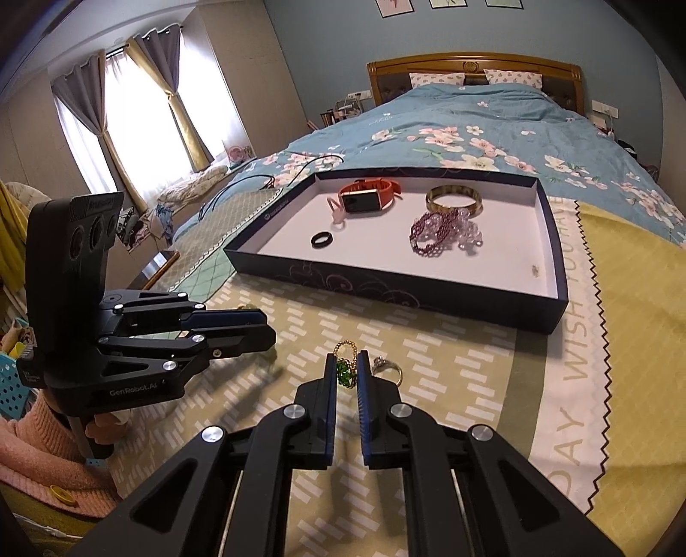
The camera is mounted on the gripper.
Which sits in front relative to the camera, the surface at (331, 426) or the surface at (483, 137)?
the surface at (331, 426)
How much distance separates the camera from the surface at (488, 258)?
about 19.2 centimetres
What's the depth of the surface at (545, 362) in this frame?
about 12.2 centimetres
